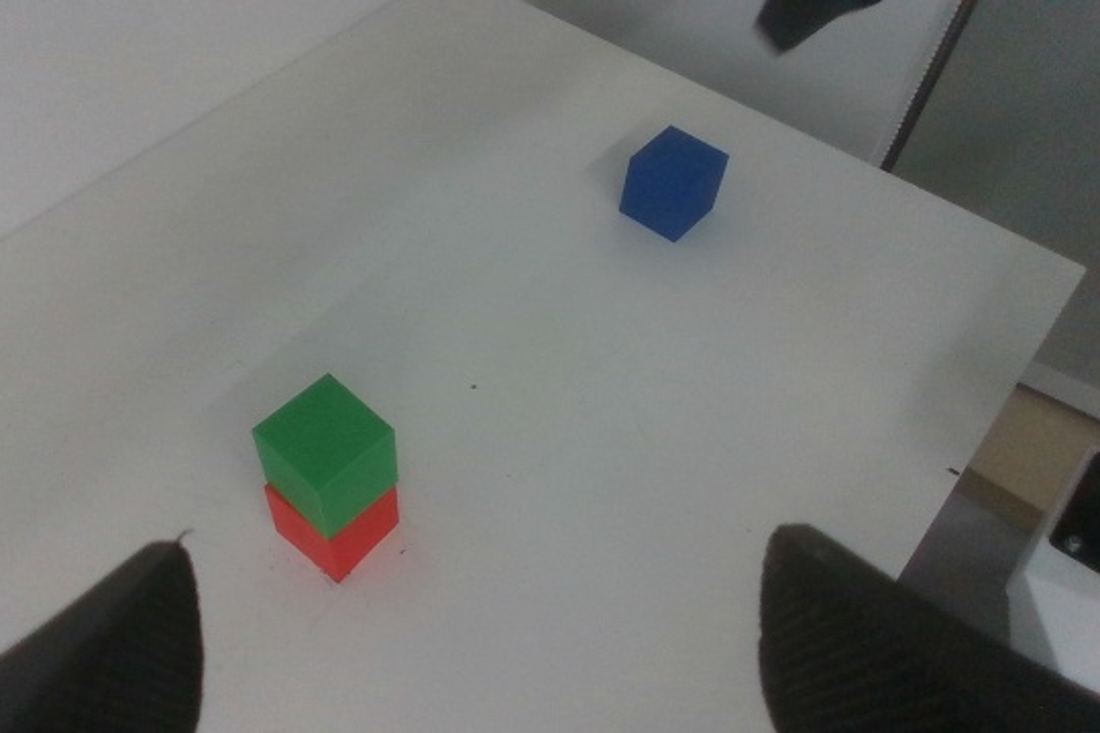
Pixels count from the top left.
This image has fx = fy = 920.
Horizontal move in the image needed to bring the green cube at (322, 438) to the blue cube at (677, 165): right.
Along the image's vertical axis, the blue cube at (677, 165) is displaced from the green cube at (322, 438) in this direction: up.
